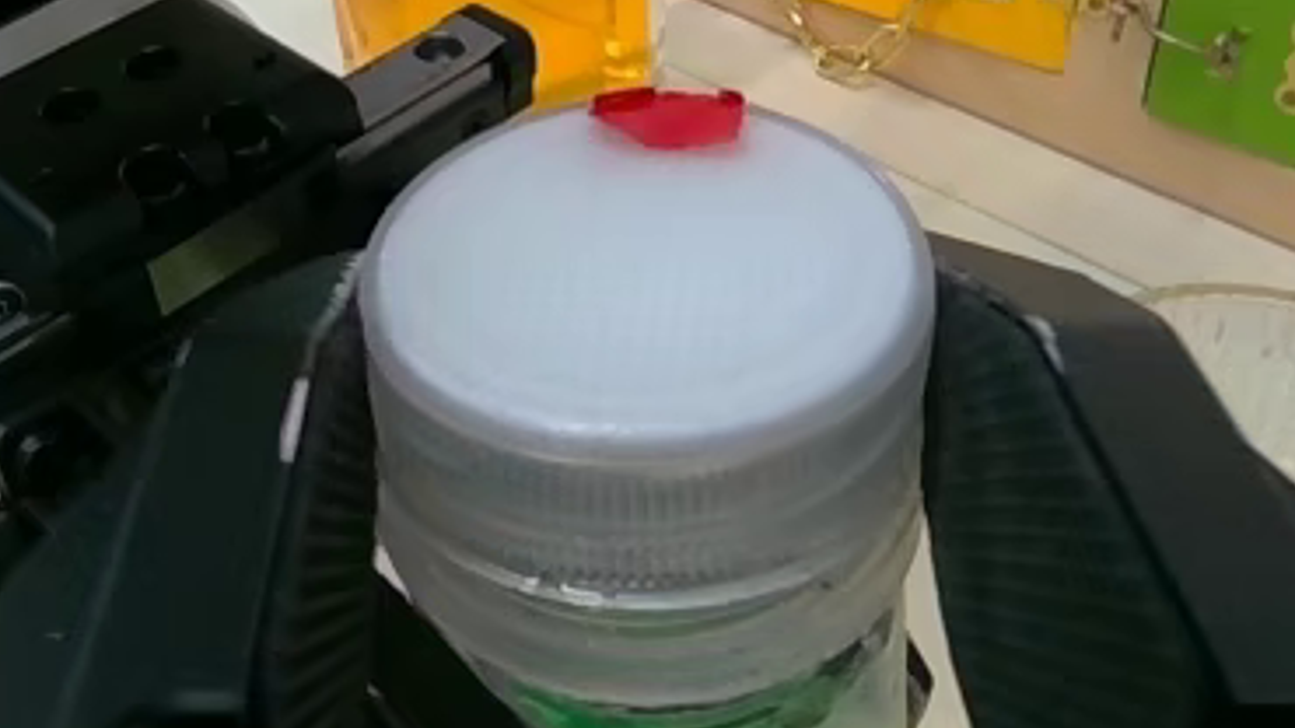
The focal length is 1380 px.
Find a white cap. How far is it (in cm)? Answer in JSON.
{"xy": [649, 358], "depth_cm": 8.2}
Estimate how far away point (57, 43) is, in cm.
14.7
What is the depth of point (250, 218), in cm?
13.7
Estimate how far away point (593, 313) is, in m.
0.086
